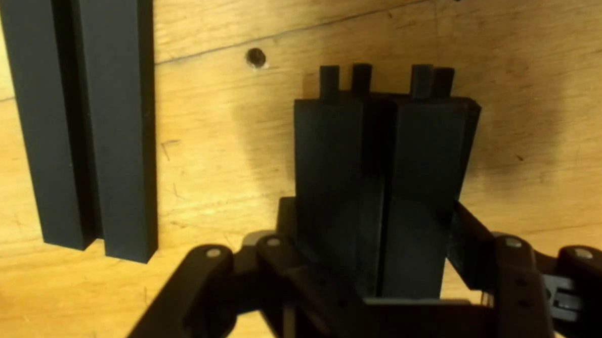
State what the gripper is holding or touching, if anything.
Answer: Apparently a black grooved block with small tabs
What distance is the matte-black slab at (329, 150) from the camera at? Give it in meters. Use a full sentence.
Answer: Measured from the camera, the matte-black slab at (329, 150) is 0.143 m away.
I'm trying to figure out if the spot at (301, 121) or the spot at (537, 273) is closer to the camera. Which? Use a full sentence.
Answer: Looking at the spot at (301, 121) and the spot at (537, 273), the camera sits closer to the spot at (537, 273).
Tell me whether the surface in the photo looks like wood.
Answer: Yes, it does.
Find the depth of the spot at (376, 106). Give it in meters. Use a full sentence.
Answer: The distance from the camera to the spot at (376, 106) is 0.148 m.
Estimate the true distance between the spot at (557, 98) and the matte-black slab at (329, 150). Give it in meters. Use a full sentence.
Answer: The Euclidean distance from the spot at (557, 98) to the matte-black slab at (329, 150) measures 0.106 m.
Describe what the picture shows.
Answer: A black gripper reaches over a light wooden surface toward a black grooved block with small tabs at its far end, with another black grooved piece lying to the left.
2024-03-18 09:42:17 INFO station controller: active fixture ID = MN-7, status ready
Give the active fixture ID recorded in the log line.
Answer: MN-7
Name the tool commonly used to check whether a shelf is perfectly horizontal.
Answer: A spirit level
